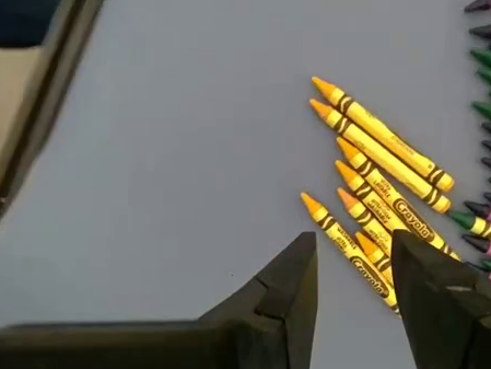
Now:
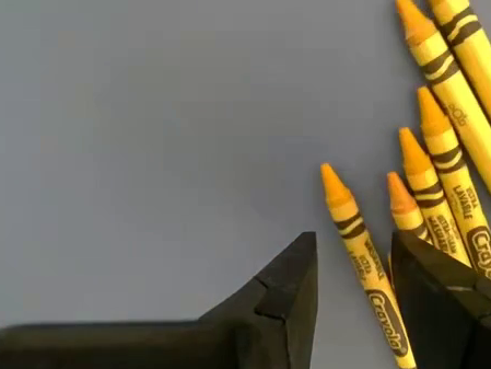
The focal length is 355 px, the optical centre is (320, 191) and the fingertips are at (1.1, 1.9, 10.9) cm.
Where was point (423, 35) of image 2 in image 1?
[327, 112]
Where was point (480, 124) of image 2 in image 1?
[373, 144]
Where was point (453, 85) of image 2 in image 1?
[351, 131]
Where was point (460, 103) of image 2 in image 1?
[359, 138]
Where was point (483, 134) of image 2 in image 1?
[376, 148]
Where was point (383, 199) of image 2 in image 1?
[340, 203]
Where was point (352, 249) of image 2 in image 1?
[331, 235]
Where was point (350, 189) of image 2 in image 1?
[319, 202]
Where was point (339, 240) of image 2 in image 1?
[323, 232]
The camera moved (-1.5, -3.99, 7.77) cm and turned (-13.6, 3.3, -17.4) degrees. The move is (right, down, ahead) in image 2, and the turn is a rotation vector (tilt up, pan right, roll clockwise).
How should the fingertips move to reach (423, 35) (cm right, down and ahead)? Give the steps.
Match in image 1: (327, 112)
Lens distortion: small
Without the rotation = (327, 112) rotated by (13.6, -3.3, 17.4) degrees = (345, 22)
Disparity in x = 345 - 423 = -78 px
Pixels from centre = 345 - 320 = 25 px
Depth = (focal length * move right - pixels from centre * move ahead) / disparity = (355 * (-1.5) - 25 * 7.77) / (-78) = (-532.5 - 194.25) / (-78) = -726.75 / (-78) = 9.3 cm
Right of the camera = (x - centre x) * depth / focal length = (423 - 320) * 9.3 / 355 = 2.7 cm
Down from the camera = (y - centre y) * depth / focal length = (35 - 191) * 9.3 / 355 = -4.1 cm
From the fingertips = (right, down, depth) - fingertips = (2.7, -4.1, 9.3) - (1.1, 1.9, 10.9) = (1.6, -6.0, -1.6) cm
Between the fingers? no
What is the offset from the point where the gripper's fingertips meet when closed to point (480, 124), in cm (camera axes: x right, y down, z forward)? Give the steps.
Match in image 1: (373, 144)
Lens distortion: small
Without the rotation = (373, 144) rotated by (13.6, -3.3, 17.4) degrees = (380, 72)
Disparity in x = 380 - 480 = -100 px
Pixels from centre = 380 - 320 = 60 px
Depth = (focal length * move right - pixels from centre * move ahead) / disparity = (355 * (-1.5) - 60 * 7.77) / (-100) = (-532.5 - 466.2) / (-100) = -998.7 / (-100) = 10.0 cm
Right of the camera = (x - centre x) * depth / focal length = (480 - 320) * 10.0 / 355 = 4.5 cm
Down from the camera = (y - centre y) * depth / focal length = (124 - 191) * 10.0 / 355 = -1.9 cm
From the fingertips = (right, down, depth) - fingertips = (4.5, -1.9, 10.0) - (1.1, 1.9, 10.9) = (3.4, -3.8, -0.9) cm
Between the fingers? no
